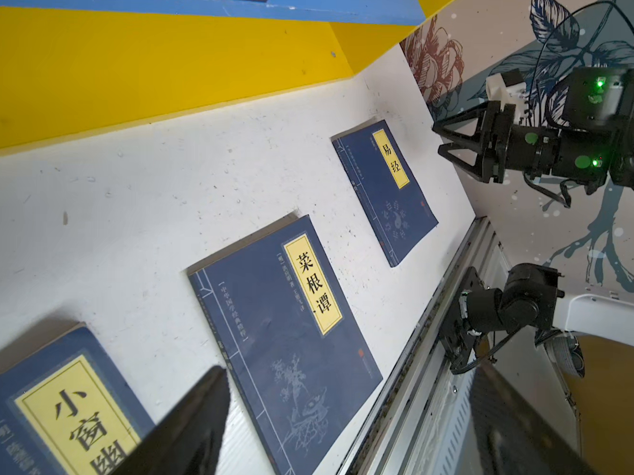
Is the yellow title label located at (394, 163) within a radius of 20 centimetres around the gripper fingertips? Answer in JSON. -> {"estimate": false}
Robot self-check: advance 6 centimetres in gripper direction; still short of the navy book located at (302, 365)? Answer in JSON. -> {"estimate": true}
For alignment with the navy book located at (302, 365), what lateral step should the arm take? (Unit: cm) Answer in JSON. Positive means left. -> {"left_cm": 4.0}
